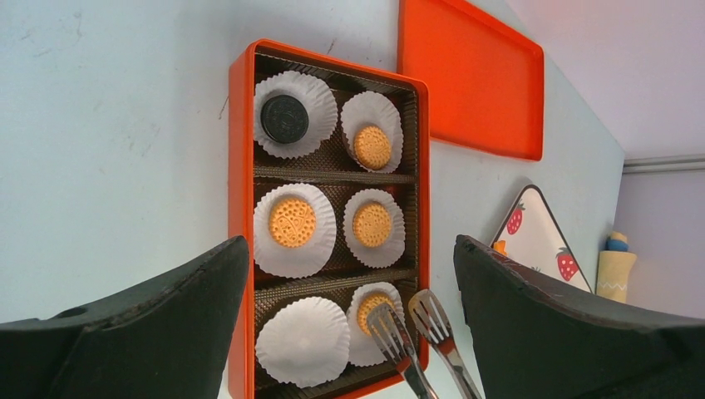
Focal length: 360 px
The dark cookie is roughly 47mm across.
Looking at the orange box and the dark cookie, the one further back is the dark cookie.
